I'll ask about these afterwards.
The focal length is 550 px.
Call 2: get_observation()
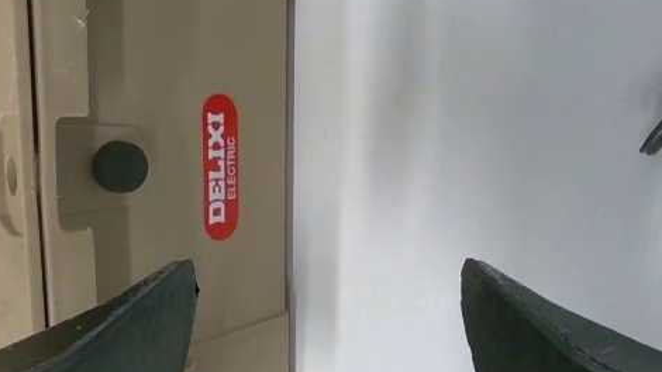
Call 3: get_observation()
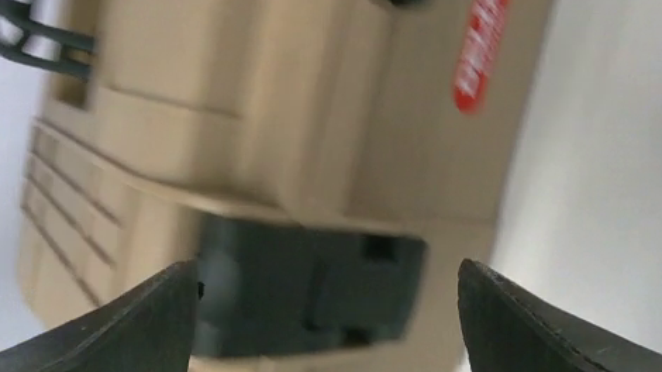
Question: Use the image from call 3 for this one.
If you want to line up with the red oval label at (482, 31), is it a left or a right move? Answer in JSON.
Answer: {"result": "right"}

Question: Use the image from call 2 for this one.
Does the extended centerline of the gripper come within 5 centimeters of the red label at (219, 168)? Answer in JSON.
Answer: {"result": false}

